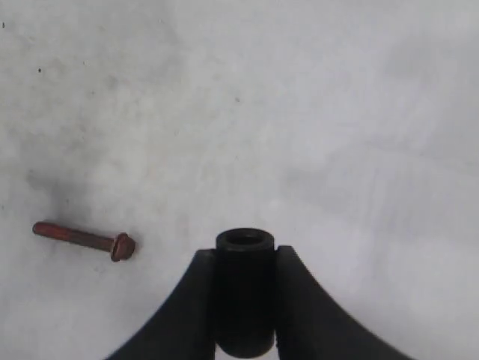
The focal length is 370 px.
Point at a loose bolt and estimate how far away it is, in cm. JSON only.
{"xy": [83, 238], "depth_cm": 25.3}
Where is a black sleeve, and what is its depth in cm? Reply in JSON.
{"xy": [245, 299], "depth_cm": 10.2}
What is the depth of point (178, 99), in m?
0.254
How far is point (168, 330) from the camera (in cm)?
7.5
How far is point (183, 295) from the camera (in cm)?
8.9
